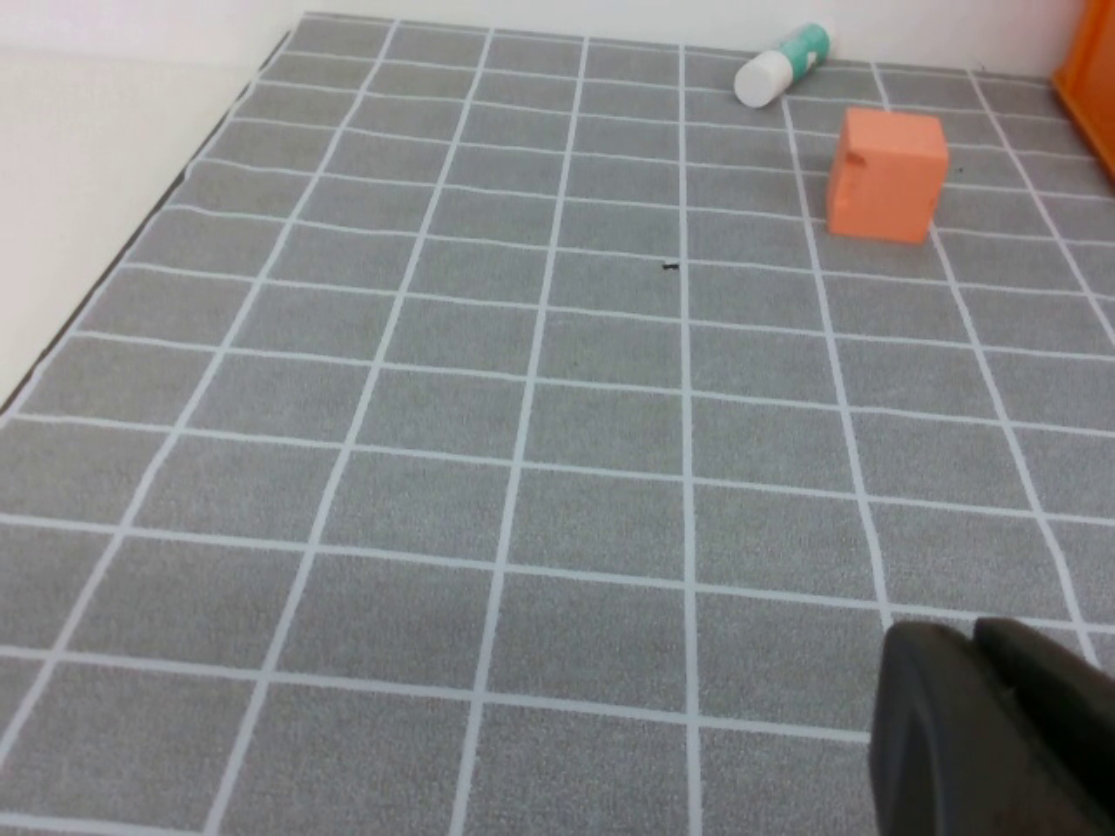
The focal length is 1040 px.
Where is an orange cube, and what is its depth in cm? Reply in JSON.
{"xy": [889, 175], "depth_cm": 39.8}
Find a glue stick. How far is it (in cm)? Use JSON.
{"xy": [769, 74], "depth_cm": 49.9}
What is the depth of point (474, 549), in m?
0.28
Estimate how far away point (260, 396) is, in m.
0.33
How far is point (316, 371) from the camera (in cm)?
33.8
